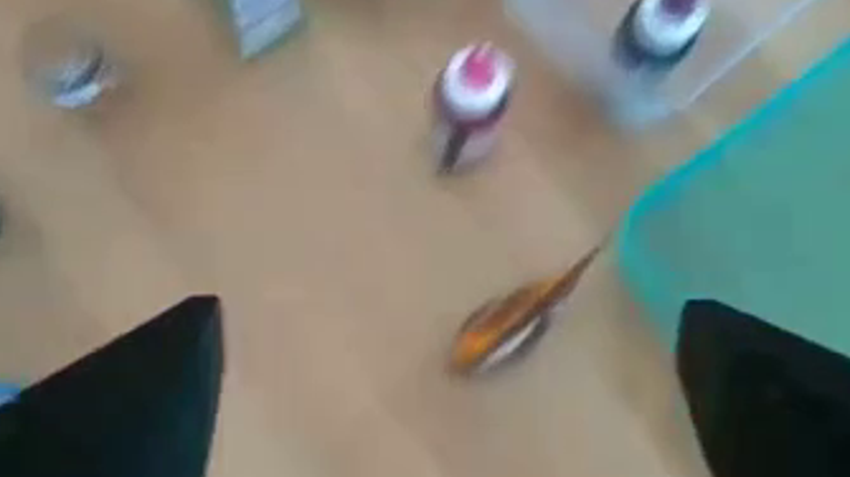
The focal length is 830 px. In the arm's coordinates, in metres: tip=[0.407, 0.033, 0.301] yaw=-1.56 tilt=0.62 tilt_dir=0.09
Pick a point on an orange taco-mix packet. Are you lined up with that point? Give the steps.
Orange taco-mix packet: at (518, 320)
Spot straight below the gripper: (434, 392)
Error right in the picture: about 0.038 m
Error up in the picture: about 0.032 m
Picture right, in the arm's axes = (cos(yaw), sin(yaw)) = (cos(-1.56), sin(-1.56)) = (0.011, -1.000)
Picture up, in the arm's axes = (-sin(yaw), cos(yaw)) = (1.000, 0.011)
Move = error right * picture right + error up * picture up = 0.038 * (0.011, -1.000) + 0.032 * (1.000, 0.011) = (0.032, -0.038) m
Goal = tip + move = (0.407, 0.033) + (0.032, -0.038) = (0.439, -0.005) m
Length of the move = sqrt(0.032^2 + (-0.038)^2) = 0.050 m
Lined up (within 0.02 m)? 0.050 >= 0.02, so no
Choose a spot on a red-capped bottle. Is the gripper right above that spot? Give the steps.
Red-capped bottle: at (468, 105)
Spot straight below the gripper: (434, 392)
Error right in the picture: about 0.014 m
Error up in the picture: about 0.118 m
Picture right, in the arm's axes = (cos(yaw), sin(yaw)) = (cos(-1.56), sin(-1.56)) = (0.011, -1.000)
Picture up, in the arm's axes = (-sin(yaw), cos(yaw)) = (1.000, 0.011)
Move = error right * picture right + error up * picture up = 0.014 * (0.011, -1.000) + 0.118 * (1.000, 0.011) = (0.118, -0.013) m
Goal = tip + move = (0.407, 0.033) + (0.118, -0.013) = (0.525, 0.020) m
Length of the move = sqrt(0.118^2 + (-0.013)^2) = 0.119 m
Lined up (within 0.02 m)? 0.119 >= 0.02, so no
